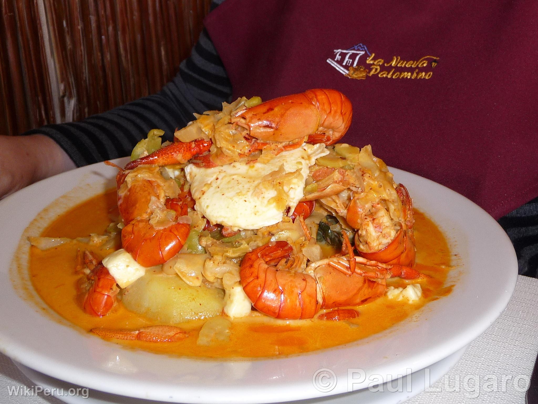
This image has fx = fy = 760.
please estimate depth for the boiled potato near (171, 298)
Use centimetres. It's roughly 41.8 centimetres from the lens.
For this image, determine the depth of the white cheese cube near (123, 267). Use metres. I'd estimate 0.424 metres.
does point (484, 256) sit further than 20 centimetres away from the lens yes
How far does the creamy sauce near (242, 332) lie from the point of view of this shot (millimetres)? About 399 millimetres.
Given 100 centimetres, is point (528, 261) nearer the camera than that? yes
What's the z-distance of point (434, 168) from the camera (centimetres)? It's 61.9 centimetres away.
